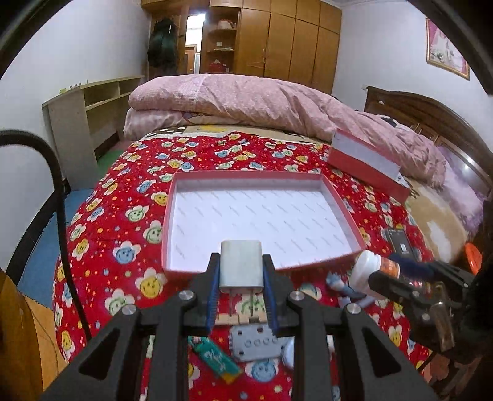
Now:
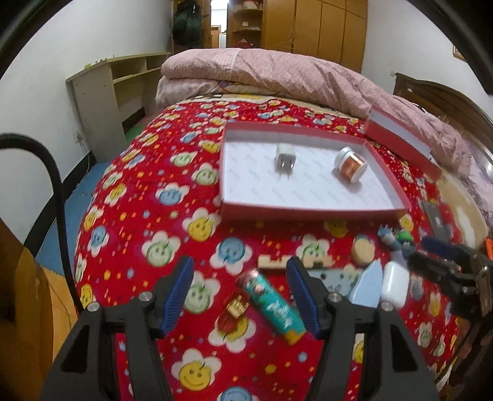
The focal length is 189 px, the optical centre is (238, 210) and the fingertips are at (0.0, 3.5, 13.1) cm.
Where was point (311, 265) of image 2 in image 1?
[247, 321]
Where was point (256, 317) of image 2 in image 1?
[198, 362]
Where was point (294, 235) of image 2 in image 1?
[235, 291]
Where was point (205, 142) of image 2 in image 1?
[157, 194]
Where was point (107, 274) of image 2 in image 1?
[80, 324]
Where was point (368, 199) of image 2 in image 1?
[320, 243]
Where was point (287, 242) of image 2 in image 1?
[227, 298]
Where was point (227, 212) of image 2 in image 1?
[170, 276]
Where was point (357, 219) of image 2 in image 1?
[304, 269]
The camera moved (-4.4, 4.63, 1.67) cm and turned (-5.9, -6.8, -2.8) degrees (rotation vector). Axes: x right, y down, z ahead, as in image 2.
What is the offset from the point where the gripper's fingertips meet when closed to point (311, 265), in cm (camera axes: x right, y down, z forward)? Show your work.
Match in image 1: (247, 321)
Lens distortion: too large to triangulate
Estimated depth: about 16.8 cm
Right of the camera: about 7.0 cm
Down from the camera: about 5.3 cm
Offset = (right, down, depth) - fingertips = (7.0, 5.3, 16.8) - (0.0, 3.5, 13.1) = (7.0, 1.8, 3.7) cm
Between the fingers? no
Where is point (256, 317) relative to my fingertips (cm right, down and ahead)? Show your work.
Match in image 1: (198, 362)
Lens distortion: too large to triangulate
Estimated depth: about 14.8 cm
Right of the camera: about 1.6 cm
Down from the camera: about 9.5 cm
Offset = (right, down, depth) - fingertips = (1.6, 9.5, 14.8) - (0.0, 3.5, 13.1) = (1.6, 6.0, 1.7) cm
Between the fingers? no
